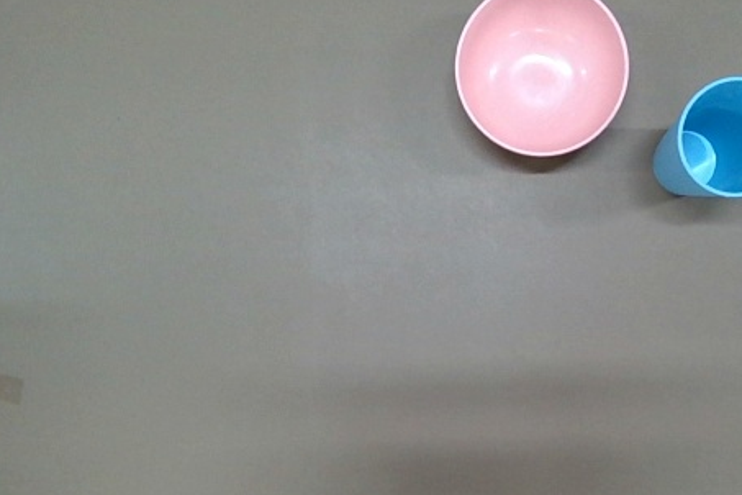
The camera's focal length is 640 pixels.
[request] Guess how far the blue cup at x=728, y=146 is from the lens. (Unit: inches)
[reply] The blue cup at x=728, y=146 appears at a camera distance of 20.3 in.
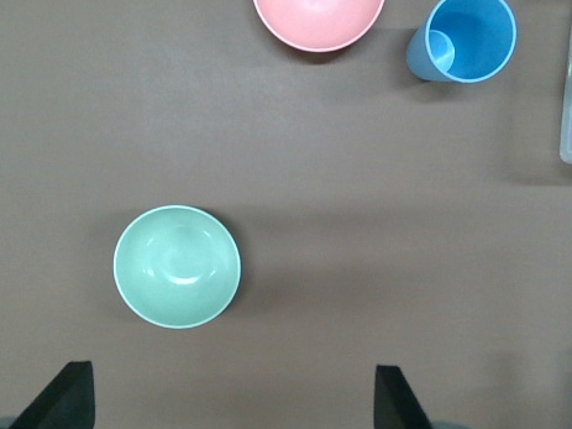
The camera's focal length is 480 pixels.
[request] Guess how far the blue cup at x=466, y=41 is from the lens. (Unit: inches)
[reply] The blue cup at x=466, y=41 appears at a camera distance of 19.6 in.
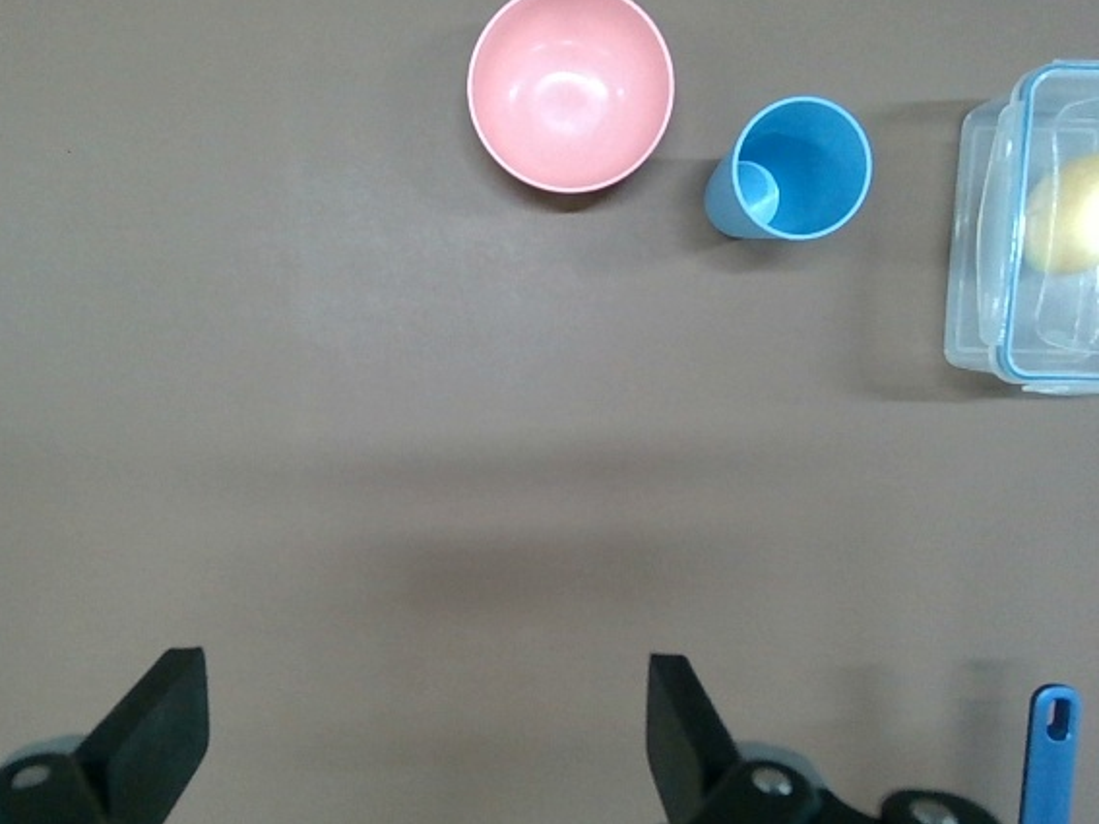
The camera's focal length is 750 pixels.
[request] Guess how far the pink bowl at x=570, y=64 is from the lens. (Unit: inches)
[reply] The pink bowl at x=570, y=64 appears at a camera distance of 20.5 in.
